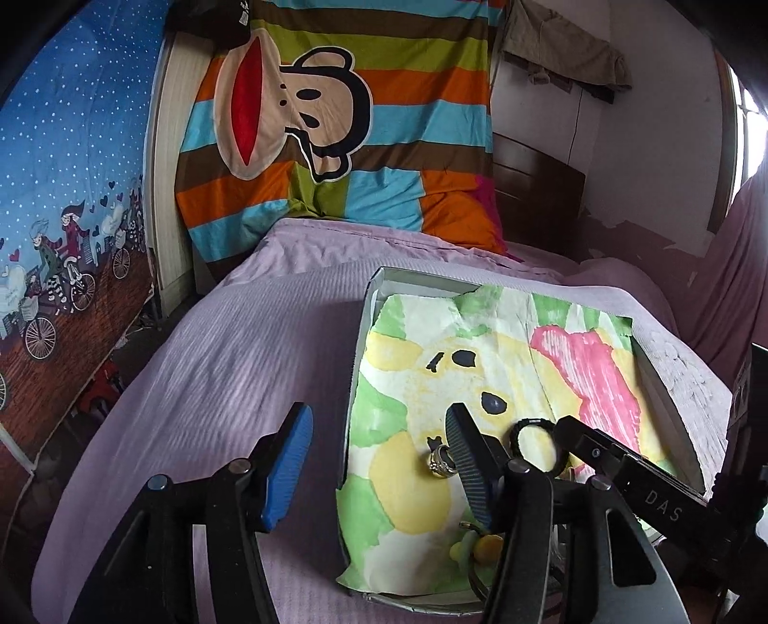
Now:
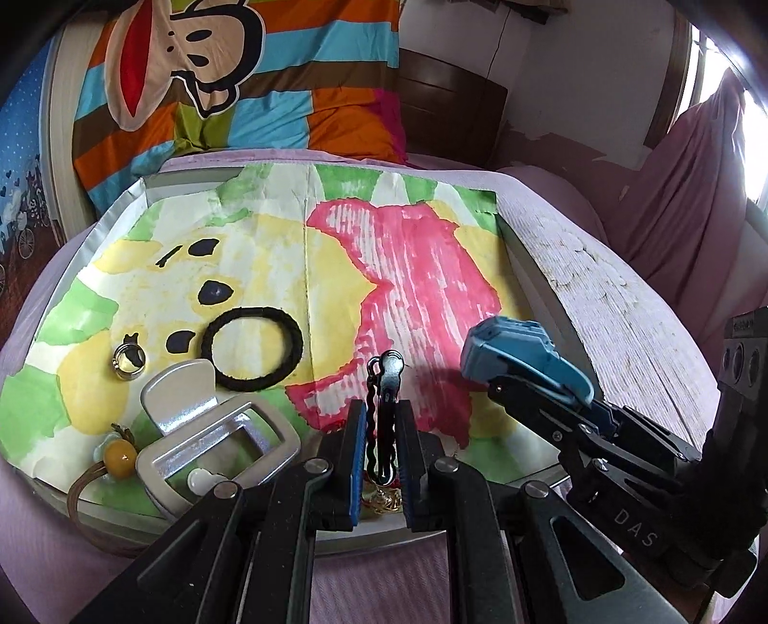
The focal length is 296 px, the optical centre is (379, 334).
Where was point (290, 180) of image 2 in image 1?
[515, 304]
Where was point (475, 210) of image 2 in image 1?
[620, 334]
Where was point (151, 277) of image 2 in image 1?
[429, 381]
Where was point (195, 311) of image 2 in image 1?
[486, 419]
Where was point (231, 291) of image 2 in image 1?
[505, 403]
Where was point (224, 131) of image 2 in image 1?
[341, 201]
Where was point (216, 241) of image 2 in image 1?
[473, 354]
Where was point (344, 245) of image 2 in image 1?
[556, 366]
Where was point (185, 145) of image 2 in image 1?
[300, 207]
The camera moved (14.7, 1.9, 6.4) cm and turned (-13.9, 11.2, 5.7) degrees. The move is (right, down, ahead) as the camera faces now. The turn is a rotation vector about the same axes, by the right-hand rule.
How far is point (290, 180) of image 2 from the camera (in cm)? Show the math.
Match in image 1: (515, 304)
Lens distortion: too large to triangulate
Estimated depth ≈ 21.1 cm
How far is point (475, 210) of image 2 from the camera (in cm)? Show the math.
Match in image 1: (620, 334)
Lens distortion: too large to triangulate
Estimated depth ≈ 25.9 cm
